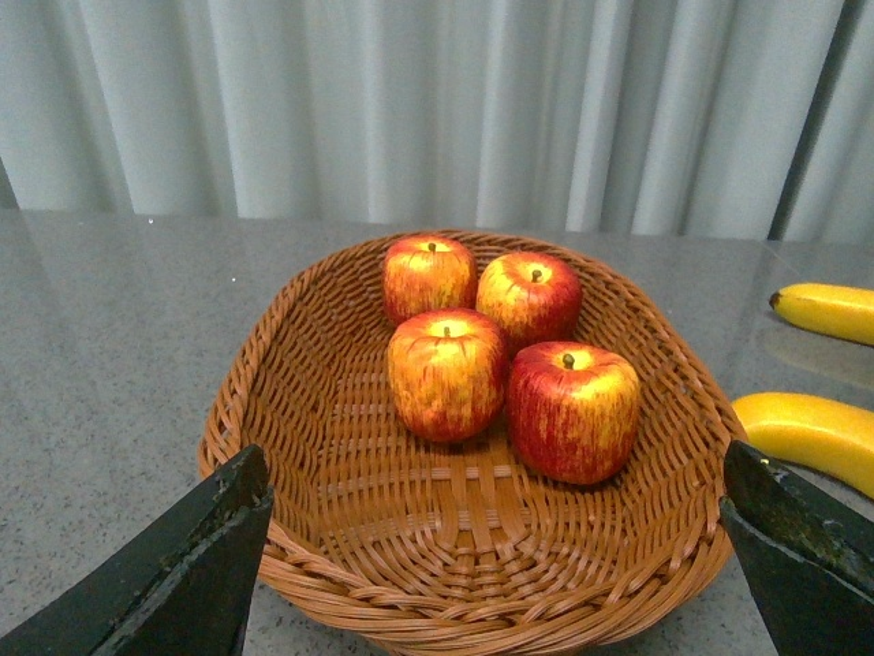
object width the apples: 6.5 centimetres.
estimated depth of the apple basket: 27.3 centimetres.
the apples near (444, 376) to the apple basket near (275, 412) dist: 8.7 centimetres.
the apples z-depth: 27.2 centimetres.
